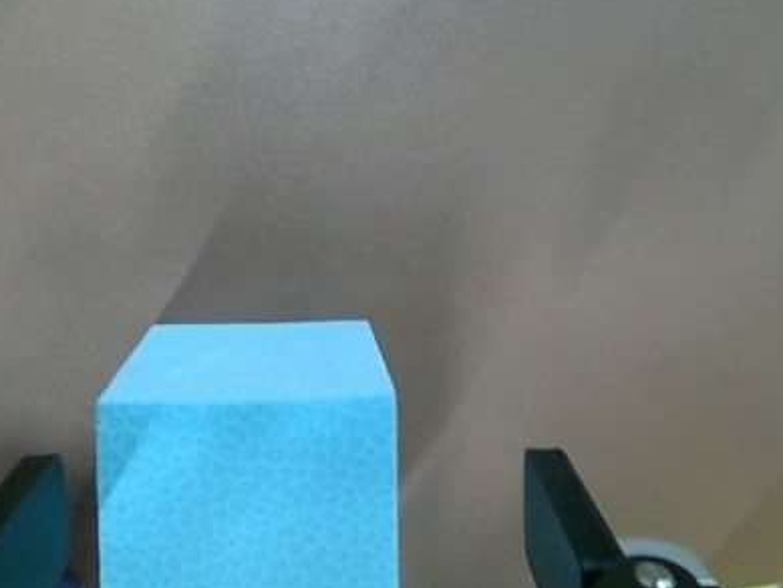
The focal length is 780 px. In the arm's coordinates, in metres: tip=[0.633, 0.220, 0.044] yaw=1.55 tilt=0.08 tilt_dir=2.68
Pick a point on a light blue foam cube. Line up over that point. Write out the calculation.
Light blue foam cube: pixel (246, 435)
Where the gripper would land: (295, 466)
Gap right in the picture: about -0.009 m
Gap up in the picture: about 0.010 m
Picture right, in the arm's axes = (cos(yaw), sin(yaw)) = (cos(1.55), sin(1.55)) = (0.021, 1.000)
Picture up, in the arm's axes = (-sin(yaw), cos(yaw)) = (-1.000, 0.021)
Move = gap right * picture right + gap up * picture up = -0.009 * (0.021, 1.000) + 0.010 * (-1.000, 0.021) = (-0.010, -0.009) m
New position = tip + move = (0.633, 0.220) + (-0.010, -0.009) = (0.623, 0.211) m
Length of the move = sqrt((-0.010)^2 + (-0.009)^2) = 0.013 m
Lined up to begin with (within 0.02 m)? 0.013 < 0.02, so yes
